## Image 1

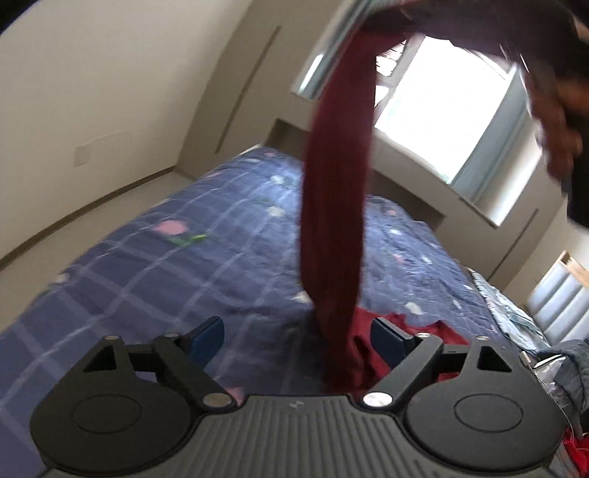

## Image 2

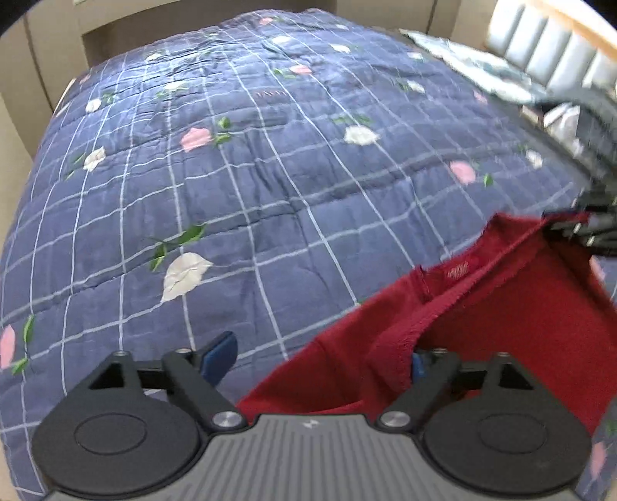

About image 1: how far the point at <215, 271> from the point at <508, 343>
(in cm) 109.1
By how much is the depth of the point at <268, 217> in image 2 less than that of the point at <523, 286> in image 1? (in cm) 149.1
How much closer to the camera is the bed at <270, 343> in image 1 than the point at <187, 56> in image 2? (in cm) 22.5
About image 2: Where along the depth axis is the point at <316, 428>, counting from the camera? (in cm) 5.6
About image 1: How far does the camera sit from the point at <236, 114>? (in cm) 160.2
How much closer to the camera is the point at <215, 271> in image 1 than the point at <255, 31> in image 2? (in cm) 28.4
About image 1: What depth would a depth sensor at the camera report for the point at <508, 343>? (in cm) 79.5
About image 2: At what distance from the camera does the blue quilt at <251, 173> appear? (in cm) 30.3
